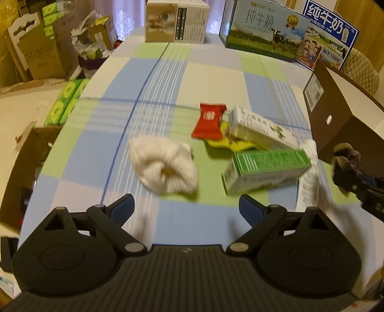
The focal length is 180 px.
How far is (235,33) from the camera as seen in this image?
1.477 ft

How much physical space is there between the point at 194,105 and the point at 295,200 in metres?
0.237

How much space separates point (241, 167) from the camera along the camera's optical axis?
0.614ft

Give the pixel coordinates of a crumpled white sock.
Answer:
[163, 163]

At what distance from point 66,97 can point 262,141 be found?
2.261 ft

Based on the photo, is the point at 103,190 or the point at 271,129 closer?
the point at 103,190

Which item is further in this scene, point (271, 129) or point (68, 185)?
point (271, 129)

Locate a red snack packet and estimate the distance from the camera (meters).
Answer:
[209, 121], 0.271 meters

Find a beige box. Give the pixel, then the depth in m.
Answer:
(176, 21), 0.415 m

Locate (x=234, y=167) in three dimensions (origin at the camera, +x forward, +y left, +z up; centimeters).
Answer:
(19.7, -5.3, -1.7)

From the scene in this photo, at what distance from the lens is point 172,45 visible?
462 millimetres

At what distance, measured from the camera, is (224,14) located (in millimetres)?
458

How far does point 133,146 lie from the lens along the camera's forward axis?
19.6cm

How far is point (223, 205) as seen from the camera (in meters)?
0.218

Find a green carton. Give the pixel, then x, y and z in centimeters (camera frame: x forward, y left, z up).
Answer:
[263, 170], at (18.8, -8.6, -1.9)

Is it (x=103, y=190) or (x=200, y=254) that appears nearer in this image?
(x=200, y=254)

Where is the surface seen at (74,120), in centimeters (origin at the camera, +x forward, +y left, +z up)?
(27.2, 20.4, 5.9)

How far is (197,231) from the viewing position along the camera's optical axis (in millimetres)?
196

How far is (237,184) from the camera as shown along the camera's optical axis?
0.658ft

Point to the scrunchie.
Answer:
(346, 157)

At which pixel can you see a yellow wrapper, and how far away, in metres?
(224, 141), 0.245 metres

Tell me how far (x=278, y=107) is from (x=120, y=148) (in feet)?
1.072
